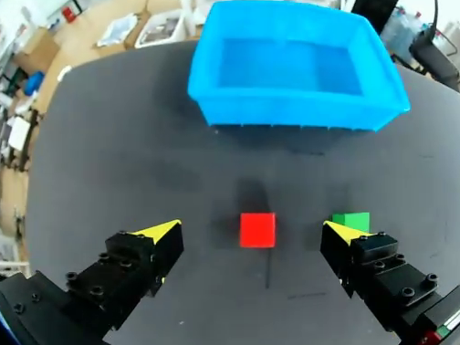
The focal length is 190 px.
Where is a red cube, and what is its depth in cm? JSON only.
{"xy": [257, 229], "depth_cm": 16.0}
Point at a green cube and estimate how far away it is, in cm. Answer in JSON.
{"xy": [352, 220], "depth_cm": 16.1}
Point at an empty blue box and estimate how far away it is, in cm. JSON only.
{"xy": [293, 67], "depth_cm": 24.7}
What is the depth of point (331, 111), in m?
0.18
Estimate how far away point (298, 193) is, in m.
0.20
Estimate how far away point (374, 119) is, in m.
0.19
